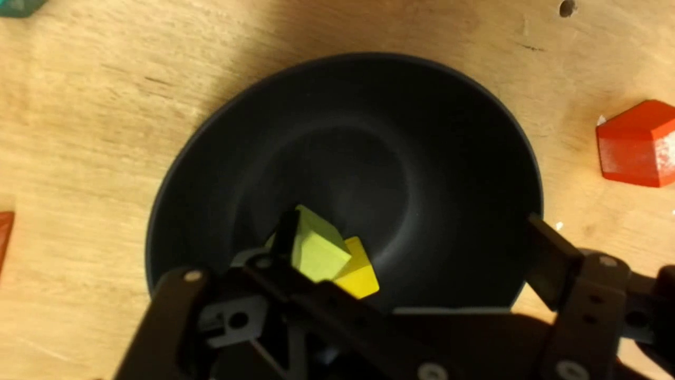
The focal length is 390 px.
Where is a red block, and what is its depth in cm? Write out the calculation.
Position in the image: (636, 135)
Edges: (635, 106), (635, 183)
Size in pixels = 183 - 106 = 77 px
Real size ≈ 4.8 cm
Distance from the camera = focal length · real size / size in pixels = 390 · 4.8 / 77 = 24.3 cm
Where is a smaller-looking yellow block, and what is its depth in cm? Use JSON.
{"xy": [355, 278], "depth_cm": 22.1}
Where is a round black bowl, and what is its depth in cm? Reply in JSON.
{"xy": [366, 136], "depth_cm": 20.7}
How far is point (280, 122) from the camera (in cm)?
18.1
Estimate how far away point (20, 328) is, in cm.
21.4
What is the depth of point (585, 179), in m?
0.257
